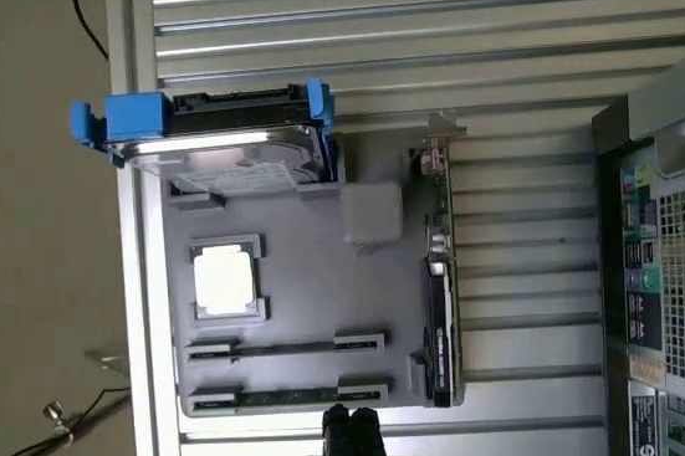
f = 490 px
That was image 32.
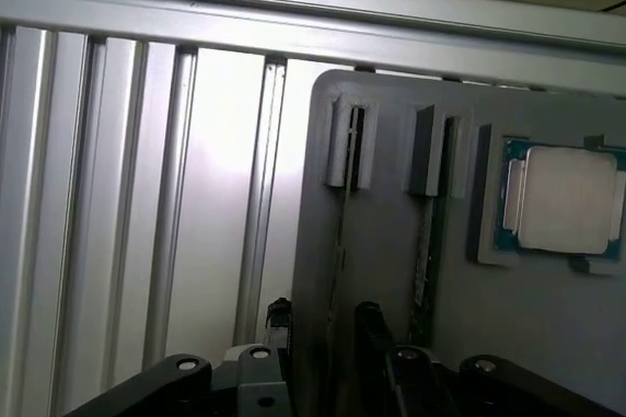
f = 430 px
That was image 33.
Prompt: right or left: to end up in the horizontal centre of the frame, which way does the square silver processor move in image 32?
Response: right

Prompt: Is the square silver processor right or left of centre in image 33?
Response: right

